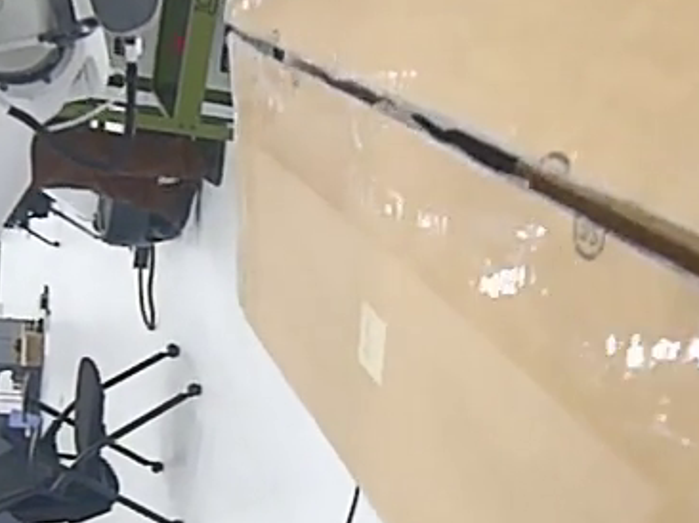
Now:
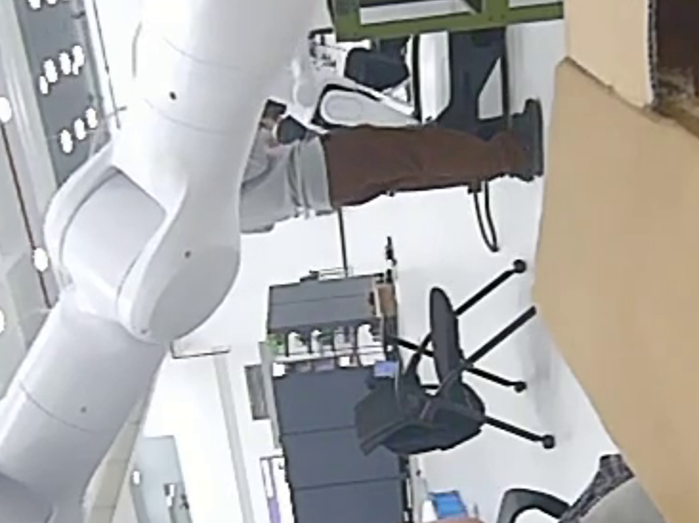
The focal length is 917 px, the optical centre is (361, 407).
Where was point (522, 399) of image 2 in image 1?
[158, 481]
